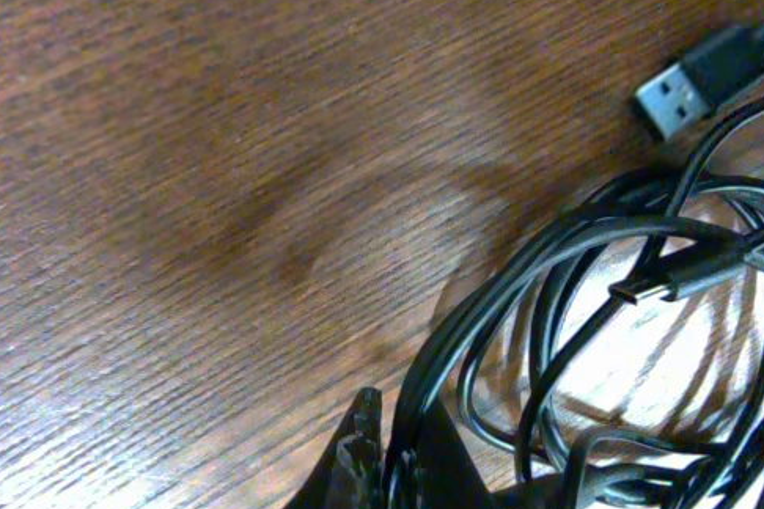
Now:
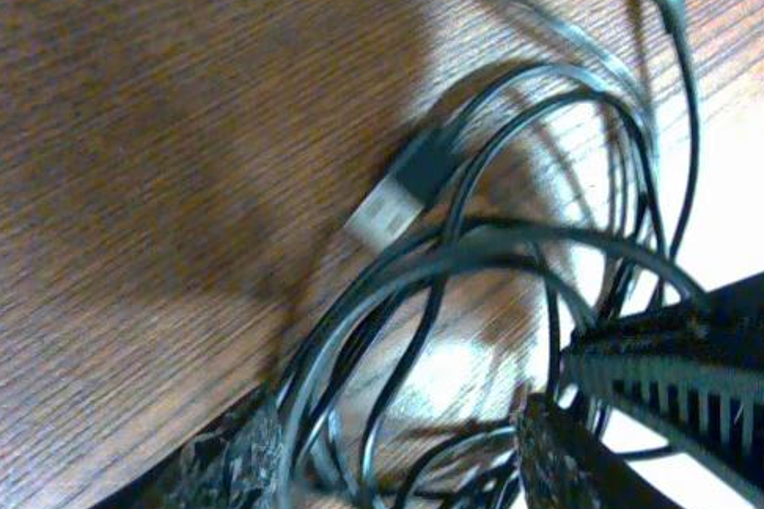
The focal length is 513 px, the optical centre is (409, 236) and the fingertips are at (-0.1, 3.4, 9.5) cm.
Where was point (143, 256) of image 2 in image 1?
[250, 255]
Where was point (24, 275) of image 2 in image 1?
[134, 265]
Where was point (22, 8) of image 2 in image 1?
out of view
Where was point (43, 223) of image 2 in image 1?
[155, 214]
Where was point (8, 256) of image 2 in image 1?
[121, 245]
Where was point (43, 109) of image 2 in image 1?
[164, 93]
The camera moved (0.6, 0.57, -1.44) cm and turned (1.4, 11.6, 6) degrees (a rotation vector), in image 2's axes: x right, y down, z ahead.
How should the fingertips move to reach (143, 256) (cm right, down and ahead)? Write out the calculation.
In image 1: (250, 255)
Lens distortion: small
With the camera's turn undone = (250, 255) rotated by (-1.4, -11.6, -6) degrees = (130, 294)
Parallax in y = 294 - 256 = 38 px
Pixels from centre = 294 - 236 = 58 px
Depth = (focal length · move down - pixels from centre · move ahead) / parallax = (513 · 0.57 - 58 · (-1.44)) / 38 = (292.41 - (-83.52)) / 38 = 375.93 / 38 = 9.9 cm
Right of the camera = (x - centre x) · depth / focal length = (143 - 409) · 9.9 / 513 = -5.1 cm
Down from the camera = (y - centre y) · depth / focal length = (256 - 236) · 9.9 / 513 = 0.4 cm
Offset = (right, down, depth) - fingertips = (-5.1, 0.4, 9.9) - (-0.1, 3.4, 9.5) = (-5.0, -3.0, 0.4) cm
Between the fingers? no
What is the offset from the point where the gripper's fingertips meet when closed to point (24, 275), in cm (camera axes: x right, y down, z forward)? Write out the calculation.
In image 1: (134, 265)
Lens distortion: small
With the camera's turn undone = (134, 265) rotated by (-1.4, -11.6, -6) degrees = (-13, 322)
Parallax in y = 322 - 275 = 47 px
Pixels from centre = 322 - 236 = 86 px
Depth = (focal length · move down - pixels from centre · move ahead) / parallax = (513 · 0.57 - 86 · (-1.44)) / 47 = (292.41 - (-123.84)) / 47 = 416.25 / 47 = 8.9 cm
Right of the camera ≈ -6.8 cm
Down from the camera ≈ 0.7 cm
Offset = (right, down, depth) - fingertips = (-6.8, 0.7, 8.9) - (-0.1, 3.4, 9.5) = (-6.7, -2.7, -0.6) cm
Between the fingers? no
